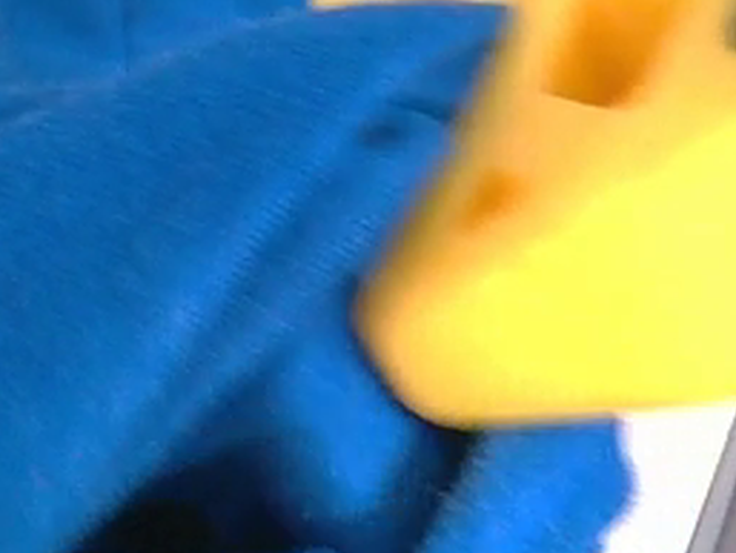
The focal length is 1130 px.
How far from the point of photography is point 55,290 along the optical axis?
0.257ft

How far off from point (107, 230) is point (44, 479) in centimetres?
1.8

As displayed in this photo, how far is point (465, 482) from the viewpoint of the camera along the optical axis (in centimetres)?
9.1

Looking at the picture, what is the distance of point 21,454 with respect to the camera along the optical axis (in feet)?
0.251

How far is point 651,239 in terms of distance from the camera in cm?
8.1

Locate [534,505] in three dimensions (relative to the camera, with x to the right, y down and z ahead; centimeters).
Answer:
(1.4, 1.9, 9.4)

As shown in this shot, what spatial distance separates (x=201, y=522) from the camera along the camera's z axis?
0.308 feet

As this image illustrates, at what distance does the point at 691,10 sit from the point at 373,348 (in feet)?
0.114

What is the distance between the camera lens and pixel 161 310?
0.253 feet

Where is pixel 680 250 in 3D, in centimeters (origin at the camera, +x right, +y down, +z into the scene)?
(2.3, -0.2, 8.2)

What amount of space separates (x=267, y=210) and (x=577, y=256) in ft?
0.075

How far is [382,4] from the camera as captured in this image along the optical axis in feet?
0.285

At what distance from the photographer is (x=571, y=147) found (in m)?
0.082

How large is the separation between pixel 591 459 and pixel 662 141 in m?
0.034

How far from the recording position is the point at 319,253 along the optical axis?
0.270 feet

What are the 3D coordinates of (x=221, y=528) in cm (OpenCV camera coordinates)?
(-1.2, 2.1, 9.3)

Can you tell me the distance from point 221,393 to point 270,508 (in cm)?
1.2
